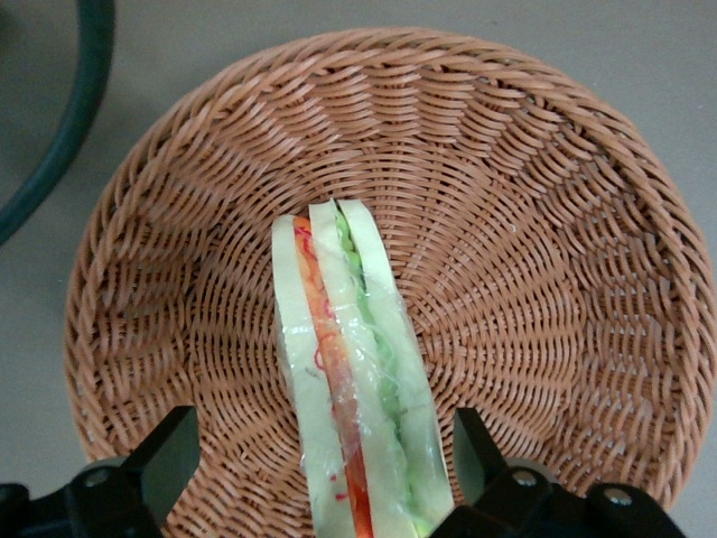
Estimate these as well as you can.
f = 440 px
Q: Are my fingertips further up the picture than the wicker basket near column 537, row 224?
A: No.
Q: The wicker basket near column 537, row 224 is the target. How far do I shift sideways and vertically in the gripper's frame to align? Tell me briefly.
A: You'd move 10.5 cm right and 6.7 cm up.
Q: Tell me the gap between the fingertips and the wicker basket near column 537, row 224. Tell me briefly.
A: Distance is 14.6 cm.
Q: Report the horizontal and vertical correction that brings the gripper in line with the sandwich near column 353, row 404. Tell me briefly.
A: Roughly 0.9 cm right and 0.9 cm up.
